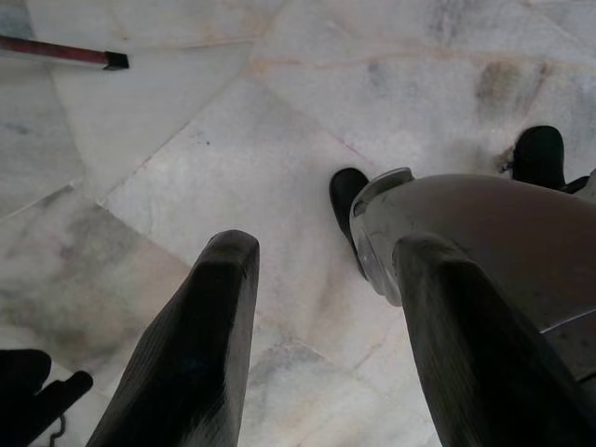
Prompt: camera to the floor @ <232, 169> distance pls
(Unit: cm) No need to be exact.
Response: 63

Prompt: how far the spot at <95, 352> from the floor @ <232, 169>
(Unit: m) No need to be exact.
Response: 0.43

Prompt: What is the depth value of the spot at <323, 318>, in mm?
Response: 656

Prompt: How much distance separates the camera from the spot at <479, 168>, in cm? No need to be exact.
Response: 61

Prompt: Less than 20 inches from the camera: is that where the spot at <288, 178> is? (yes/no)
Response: no

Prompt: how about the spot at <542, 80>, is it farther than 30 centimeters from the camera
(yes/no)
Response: yes

